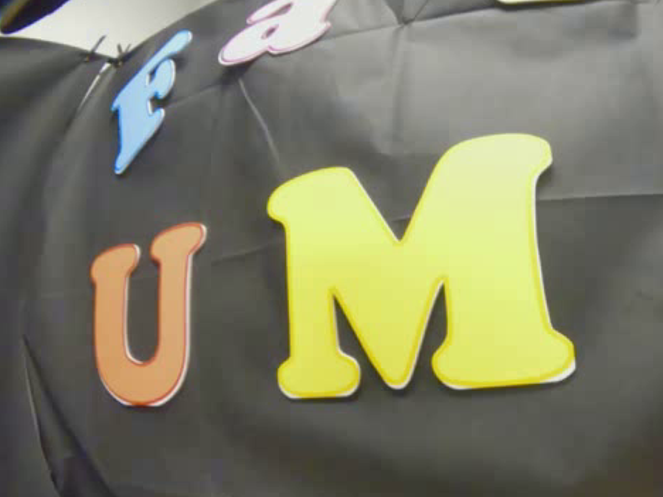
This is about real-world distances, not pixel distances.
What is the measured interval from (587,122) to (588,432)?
43.8 centimetres

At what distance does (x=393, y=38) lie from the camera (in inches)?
28.81

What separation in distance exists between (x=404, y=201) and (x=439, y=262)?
0.362 ft

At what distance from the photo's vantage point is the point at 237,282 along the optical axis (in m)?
0.67

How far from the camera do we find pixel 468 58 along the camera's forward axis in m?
0.64

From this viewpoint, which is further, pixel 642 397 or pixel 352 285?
pixel 352 285

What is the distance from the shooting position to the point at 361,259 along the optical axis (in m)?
0.57

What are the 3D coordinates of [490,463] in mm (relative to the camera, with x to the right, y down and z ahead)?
(156, 260, 412)

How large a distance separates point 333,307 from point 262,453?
0.771 feet

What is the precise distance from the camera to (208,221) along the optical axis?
29.84 inches

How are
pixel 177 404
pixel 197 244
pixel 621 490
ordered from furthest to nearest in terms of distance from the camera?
pixel 197 244
pixel 177 404
pixel 621 490

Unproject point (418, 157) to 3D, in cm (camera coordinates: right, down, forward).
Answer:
(10.7, -13.7, 59.6)

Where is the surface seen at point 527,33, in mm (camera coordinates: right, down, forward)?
(252, -405, 612)

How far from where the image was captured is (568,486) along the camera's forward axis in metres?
0.37

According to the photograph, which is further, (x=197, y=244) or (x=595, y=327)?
(x=197, y=244)

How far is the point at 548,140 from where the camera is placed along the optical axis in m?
0.52

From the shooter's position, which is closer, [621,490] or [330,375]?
[621,490]

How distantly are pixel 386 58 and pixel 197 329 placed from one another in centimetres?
55.5

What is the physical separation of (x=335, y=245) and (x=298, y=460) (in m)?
0.31

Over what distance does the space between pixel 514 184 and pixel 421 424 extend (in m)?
0.34

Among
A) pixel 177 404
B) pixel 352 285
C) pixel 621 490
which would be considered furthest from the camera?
pixel 177 404

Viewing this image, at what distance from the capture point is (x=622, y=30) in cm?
53.8

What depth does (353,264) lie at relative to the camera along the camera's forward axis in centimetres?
57.1
